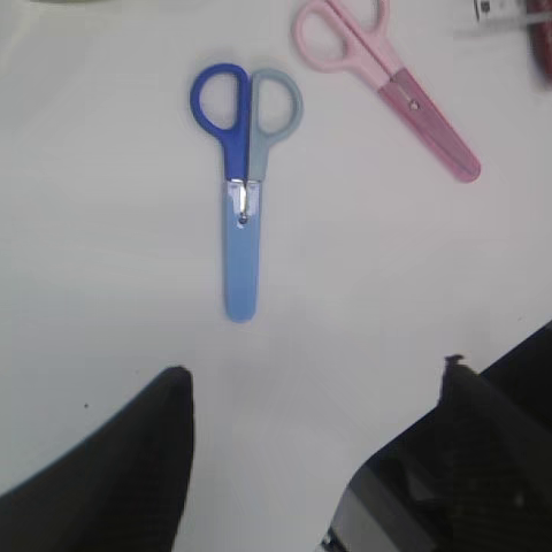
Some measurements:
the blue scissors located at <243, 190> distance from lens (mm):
270
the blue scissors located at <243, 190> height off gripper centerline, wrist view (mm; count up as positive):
6
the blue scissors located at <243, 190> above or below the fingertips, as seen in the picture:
above
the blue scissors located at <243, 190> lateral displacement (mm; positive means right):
-33
